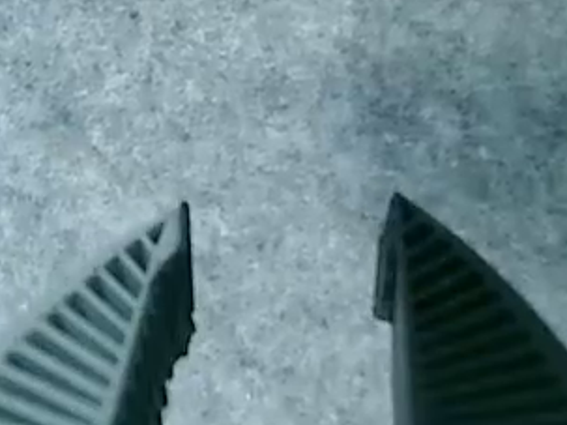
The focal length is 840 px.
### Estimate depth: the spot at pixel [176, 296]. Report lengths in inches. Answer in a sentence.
The camera is separated from the spot at pixel [176, 296] by 4.7 inches.

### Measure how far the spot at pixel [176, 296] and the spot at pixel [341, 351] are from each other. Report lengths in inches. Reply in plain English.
Straight-line distance, the spot at pixel [176, 296] to the spot at pixel [341, 351]: 1.9 inches.

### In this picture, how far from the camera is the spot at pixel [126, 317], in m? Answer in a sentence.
Along the camera's viewing axis, the spot at pixel [126, 317] is 0.105 meters out.

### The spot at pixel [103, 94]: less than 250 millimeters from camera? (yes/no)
Yes.

